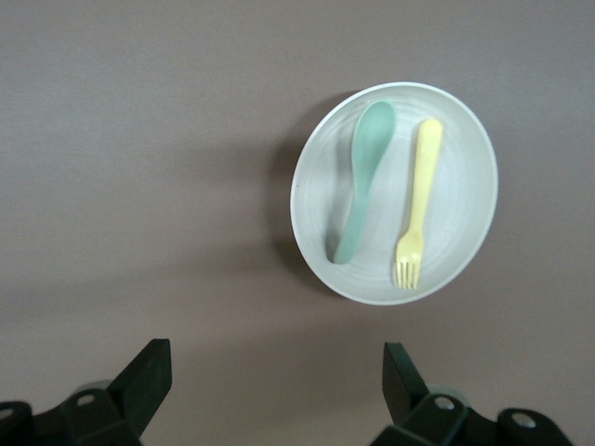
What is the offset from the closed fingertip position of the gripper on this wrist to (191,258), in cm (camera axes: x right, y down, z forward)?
(-8.7, -3.4, 15.6)

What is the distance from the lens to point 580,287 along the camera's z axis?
43.1 cm

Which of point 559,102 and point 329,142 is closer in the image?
point 329,142

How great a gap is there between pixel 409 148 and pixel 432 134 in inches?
0.93

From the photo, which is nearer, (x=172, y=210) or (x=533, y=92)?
(x=172, y=210)

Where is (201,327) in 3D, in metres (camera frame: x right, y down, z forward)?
(-0.093, 0.094, 0.336)

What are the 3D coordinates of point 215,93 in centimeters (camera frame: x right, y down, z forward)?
(-7.0, -11.0, 29.5)

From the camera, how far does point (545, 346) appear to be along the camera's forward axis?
1.440 ft

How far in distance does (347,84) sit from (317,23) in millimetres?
55

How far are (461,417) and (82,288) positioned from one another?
1.016 ft

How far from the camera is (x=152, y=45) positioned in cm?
27.8

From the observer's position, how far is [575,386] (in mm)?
466

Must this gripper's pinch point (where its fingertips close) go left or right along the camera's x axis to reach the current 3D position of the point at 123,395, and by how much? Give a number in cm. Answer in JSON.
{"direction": "left", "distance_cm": 4.6}

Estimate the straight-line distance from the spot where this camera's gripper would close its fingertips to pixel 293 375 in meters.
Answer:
0.23

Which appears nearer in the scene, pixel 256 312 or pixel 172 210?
pixel 172 210

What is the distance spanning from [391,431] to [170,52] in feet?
0.98

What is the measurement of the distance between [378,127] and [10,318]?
34.9 cm

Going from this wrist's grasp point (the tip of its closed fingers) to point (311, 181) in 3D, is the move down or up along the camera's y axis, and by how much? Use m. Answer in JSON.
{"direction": "up", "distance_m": 0.103}

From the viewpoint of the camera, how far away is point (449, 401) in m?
0.10

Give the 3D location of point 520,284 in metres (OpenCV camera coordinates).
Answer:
(0.252, 0.066, 0.410)

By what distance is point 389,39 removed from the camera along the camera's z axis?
0.32 meters

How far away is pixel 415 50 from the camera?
0.33m

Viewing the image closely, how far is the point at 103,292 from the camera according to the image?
0.31 metres

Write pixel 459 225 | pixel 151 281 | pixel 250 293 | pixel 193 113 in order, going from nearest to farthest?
pixel 193 113 < pixel 151 281 < pixel 250 293 < pixel 459 225

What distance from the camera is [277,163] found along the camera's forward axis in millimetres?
321

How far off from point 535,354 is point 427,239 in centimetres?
22.8

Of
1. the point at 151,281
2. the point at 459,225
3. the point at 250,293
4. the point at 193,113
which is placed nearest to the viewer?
the point at 193,113
